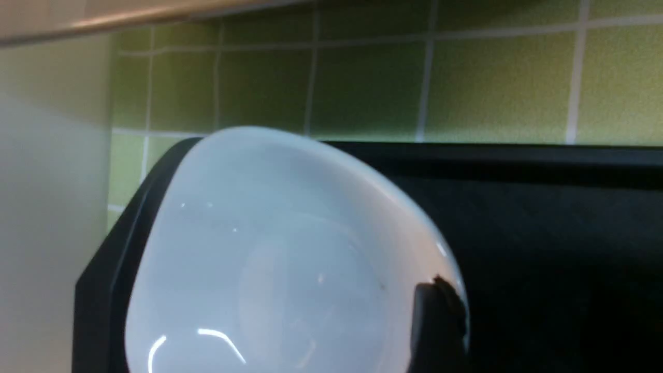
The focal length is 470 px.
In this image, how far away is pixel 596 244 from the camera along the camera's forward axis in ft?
0.438

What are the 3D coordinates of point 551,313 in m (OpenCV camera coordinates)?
(0.063, 0.035, 0.142)

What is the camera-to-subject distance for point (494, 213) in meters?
0.148

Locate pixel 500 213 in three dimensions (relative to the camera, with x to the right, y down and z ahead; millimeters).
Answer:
(50, 6, 147)

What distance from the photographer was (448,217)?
0.156 meters

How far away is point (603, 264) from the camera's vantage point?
0.438 ft

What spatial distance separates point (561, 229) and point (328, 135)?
9.3 cm

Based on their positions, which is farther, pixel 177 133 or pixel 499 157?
pixel 177 133

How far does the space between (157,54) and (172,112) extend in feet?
0.099

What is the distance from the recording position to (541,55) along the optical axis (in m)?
0.147

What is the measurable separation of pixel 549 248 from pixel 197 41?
0.585 ft

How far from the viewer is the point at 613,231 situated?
0.432 feet

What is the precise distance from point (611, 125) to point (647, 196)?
0.90 inches

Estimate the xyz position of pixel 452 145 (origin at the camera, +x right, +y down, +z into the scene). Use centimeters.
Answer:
(3.7, -1.7, 15.6)

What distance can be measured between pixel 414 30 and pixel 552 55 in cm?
4.8

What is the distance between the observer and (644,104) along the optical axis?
13.3 cm

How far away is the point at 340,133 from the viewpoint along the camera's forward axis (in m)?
0.186

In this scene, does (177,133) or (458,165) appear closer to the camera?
(458,165)

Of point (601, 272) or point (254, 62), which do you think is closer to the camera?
point (601, 272)

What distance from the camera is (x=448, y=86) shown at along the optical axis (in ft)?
0.534
